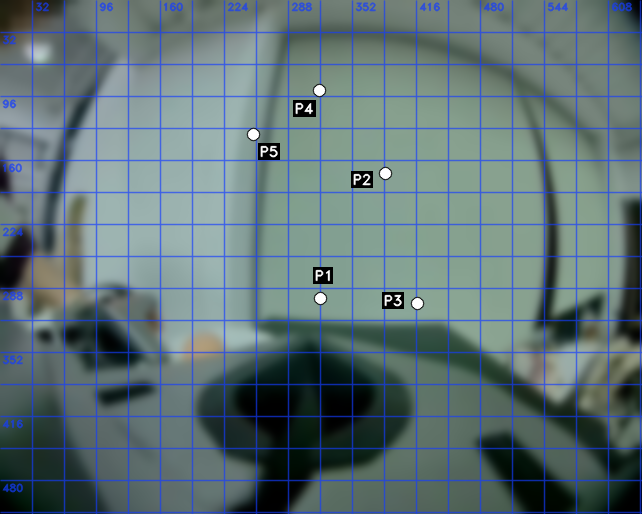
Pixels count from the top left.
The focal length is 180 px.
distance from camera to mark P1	67.8 cm
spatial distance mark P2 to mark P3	55.3 cm
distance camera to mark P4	67.3 cm
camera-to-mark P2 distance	67.6 cm
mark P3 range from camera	67.9 cm
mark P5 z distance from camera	58.8 cm
